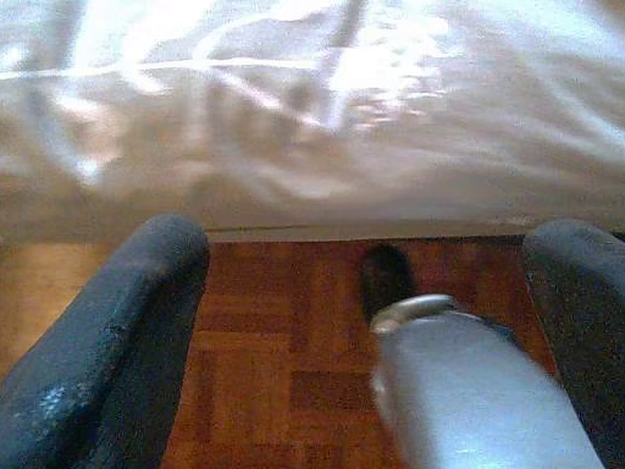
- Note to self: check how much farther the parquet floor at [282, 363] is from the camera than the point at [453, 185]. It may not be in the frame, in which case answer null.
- Around 46.1 centimeters
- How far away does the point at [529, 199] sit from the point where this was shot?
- Around 25.5 centimeters
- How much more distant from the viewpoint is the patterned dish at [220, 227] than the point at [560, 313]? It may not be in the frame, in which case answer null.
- null
